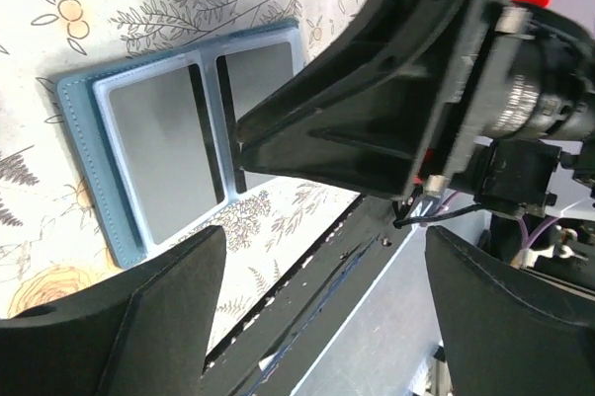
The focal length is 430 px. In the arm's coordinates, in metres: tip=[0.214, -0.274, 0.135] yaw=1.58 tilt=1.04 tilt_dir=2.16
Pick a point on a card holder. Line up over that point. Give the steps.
Card holder: at (154, 107)
Going straight down, the gripper lands at: (142, 163)
Gap right in the image ≈ 0.011 m
Gap up in the image ≈ 0.027 m
Image right, in the arm's axes = (cos(yaw), sin(yaw)) = (cos(1.58), sin(1.58)) = (-0.009, 1.000)
Image up, in the arm's axes = (-sin(yaw), cos(yaw)) = (-1.000, -0.009)
Move = gap right * image right + gap up * image up = 0.011 * (-0.009, 1.000) + 0.027 * (-1.000, -0.009) = (-0.027, 0.011) m
Target = tip + move = (0.214, -0.274) + (-0.027, 0.011) = (0.187, -0.263) m
Length of the move = sqrt((-0.027)^2 + 0.011^2) = 0.029 m
Lined up before the move (within 0.02 m)? 0.029 >= 0.02, so no
